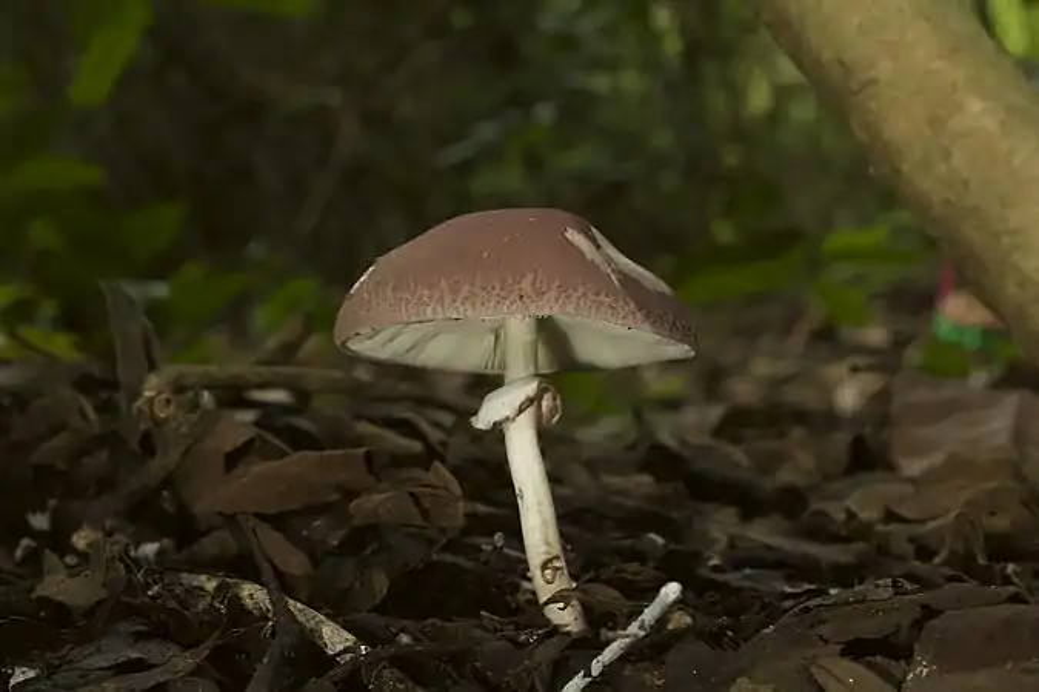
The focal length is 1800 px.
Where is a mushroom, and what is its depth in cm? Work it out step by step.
Pixel: (517, 336)
Opposite edges: (462, 216), (585, 628)
Span in the image = sqrt((585 - 462)^2 + (628 - 216)^2) = 430 px
Actual span: about 11.0 cm
Distance = focal length * actual span / span in the image = 1800 * 11.0 / 430 = 46.0 cm
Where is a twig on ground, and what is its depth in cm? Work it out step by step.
Pixel: (248, 379)
Opposite edges: (145, 380), (357, 383)
Span in the image = sqrt((357 - 145)^2 + (383 - 380)^2) = 212 px
Actual span: about 7.1 cm
Distance = focal length * actual span / span in the image = 1800 * 7.1 / 212 = 60.3 cm
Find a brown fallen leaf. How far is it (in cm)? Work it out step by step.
Pixel: (290, 483)
Opposite edges: (196, 503), (367, 466)
Span in the image = sqrt((367 - 196)^2 + (503 - 466)^2) = 175 px
Actual span: about 5.0 cm
Distance = focal length * actual span / span in the image = 1800 * 5.0 / 175 = 51.4 cm
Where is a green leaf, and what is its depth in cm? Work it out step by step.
Pixel: (745, 277)
Opposite edges: (678, 292), (808, 265)
Span in the image = sqrt((808 - 678)^2 + (292 - 265)^2) = 133 px
Actual span: about 5.2 cm
Distance = focal length * actual span / span in the image = 1800 * 5.2 / 133 = 70.4 cm
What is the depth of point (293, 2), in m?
0.727
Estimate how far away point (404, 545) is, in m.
0.499
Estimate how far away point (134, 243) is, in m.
0.746
